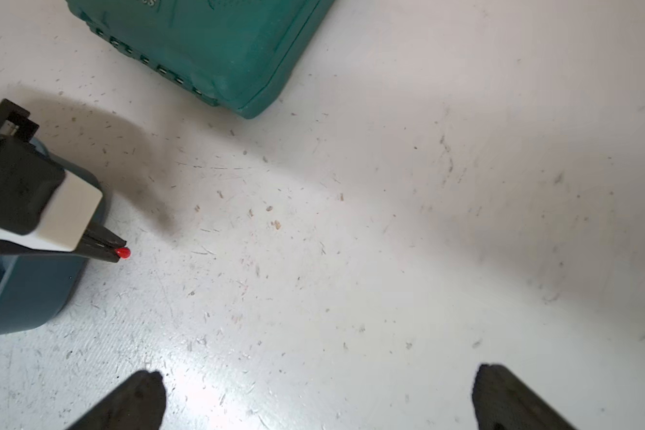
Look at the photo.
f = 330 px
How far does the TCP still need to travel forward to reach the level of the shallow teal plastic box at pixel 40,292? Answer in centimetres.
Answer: 14.4 centimetres
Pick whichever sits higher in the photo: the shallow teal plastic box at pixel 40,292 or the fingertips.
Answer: The shallow teal plastic box at pixel 40,292
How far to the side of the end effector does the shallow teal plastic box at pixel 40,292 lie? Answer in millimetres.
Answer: Left 223 millimetres
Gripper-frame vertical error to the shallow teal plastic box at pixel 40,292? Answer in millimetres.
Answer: Down 90 millimetres
